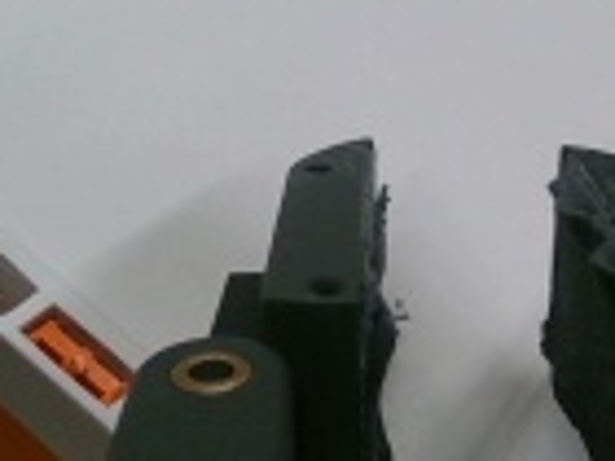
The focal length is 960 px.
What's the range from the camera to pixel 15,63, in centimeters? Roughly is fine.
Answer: 11 cm
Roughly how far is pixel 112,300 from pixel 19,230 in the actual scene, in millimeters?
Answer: 12 mm
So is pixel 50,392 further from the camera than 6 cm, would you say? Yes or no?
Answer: Yes
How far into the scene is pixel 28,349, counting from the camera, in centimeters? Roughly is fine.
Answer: 9 cm
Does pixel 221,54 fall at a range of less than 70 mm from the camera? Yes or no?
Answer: No
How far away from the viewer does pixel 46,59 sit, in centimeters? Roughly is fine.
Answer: 12 cm
